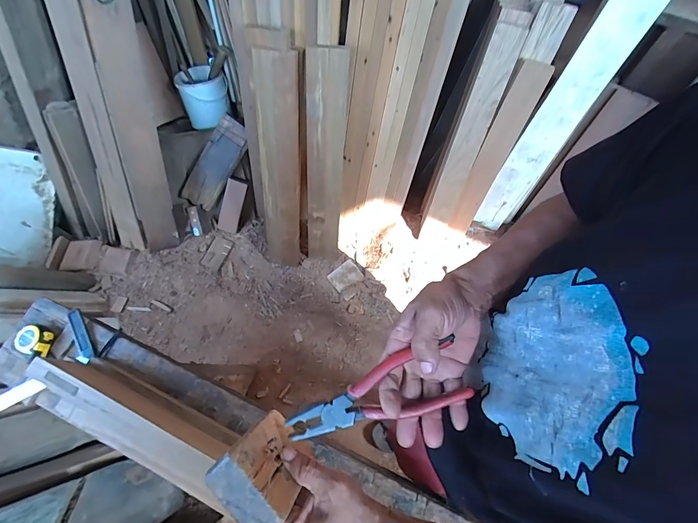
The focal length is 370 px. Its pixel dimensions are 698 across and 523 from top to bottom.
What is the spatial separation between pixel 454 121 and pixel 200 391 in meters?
1.215

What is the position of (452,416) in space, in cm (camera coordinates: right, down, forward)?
(10.8, 16.1, 38.5)

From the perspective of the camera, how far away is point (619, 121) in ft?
4.143

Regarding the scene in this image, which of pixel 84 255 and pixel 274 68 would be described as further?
pixel 84 255

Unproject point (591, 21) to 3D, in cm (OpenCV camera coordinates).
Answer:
(76.3, -75.8, 113.7)

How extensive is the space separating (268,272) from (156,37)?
0.938 m

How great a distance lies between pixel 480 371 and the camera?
417mm

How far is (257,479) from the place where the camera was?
0.319 m

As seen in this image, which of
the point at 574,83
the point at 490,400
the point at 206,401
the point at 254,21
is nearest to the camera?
the point at 490,400

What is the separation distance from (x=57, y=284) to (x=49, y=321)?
59.9 centimetres

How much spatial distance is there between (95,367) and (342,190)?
0.930 metres

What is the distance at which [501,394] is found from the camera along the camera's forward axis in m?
0.362

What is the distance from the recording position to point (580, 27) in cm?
112.2

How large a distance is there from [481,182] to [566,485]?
1215 mm

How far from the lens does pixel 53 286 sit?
128.9cm

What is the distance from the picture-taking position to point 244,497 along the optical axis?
312mm

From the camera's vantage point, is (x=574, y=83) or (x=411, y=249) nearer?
(x=574, y=83)

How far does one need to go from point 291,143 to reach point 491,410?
0.977 metres

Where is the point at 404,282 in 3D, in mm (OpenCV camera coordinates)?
(219, 82, 1448)

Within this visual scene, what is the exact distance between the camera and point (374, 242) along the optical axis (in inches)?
59.36

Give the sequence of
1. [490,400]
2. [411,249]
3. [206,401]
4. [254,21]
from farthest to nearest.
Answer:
[411,249]
[254,21]
[206,401]
[490,400]

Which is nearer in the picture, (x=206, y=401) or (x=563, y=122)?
(x=206, y=401)

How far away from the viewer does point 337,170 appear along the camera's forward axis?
1306 mm
